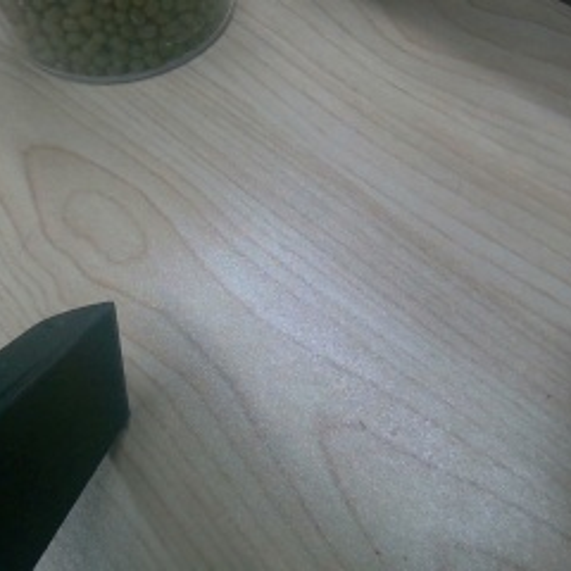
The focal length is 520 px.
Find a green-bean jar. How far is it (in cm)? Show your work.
Location: (96, 41)
Edges: (24, 41), (210, 41)
Span in the image = 210 - 24 = 186 px
Actual span: about 3.9 cm
Distance = focal length * actual span / span in the image = 520 * 3.9 / 186 = 10.9 cm
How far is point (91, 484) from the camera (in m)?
0.077
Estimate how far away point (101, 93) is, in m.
0.114
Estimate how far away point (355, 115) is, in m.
0.111
